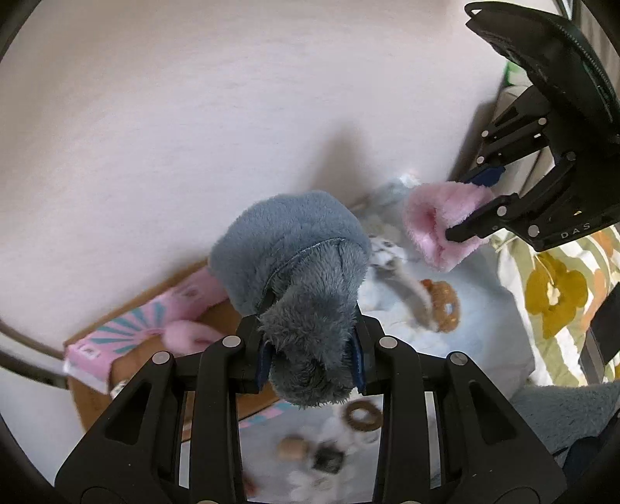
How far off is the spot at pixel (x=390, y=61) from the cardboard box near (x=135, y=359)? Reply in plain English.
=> The straight-line distance between the cardboard box near (x=135, y=359) and the spot at pixel (x=390, y=61) is 56.3 centimeters.
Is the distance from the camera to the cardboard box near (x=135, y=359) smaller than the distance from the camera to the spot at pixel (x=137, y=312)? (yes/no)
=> No.
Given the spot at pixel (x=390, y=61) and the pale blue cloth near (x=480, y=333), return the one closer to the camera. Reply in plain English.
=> Comparing the spot at pixel (x=390, y=61) with the pale blue cloth near (x=480, y=333), the nearer to the camera is the spot at pixel (x=390, y=61).
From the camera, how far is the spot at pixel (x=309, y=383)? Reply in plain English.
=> The image puts the spot at pixel (x=309, y=383) at a depth of 8.8 centimeters.
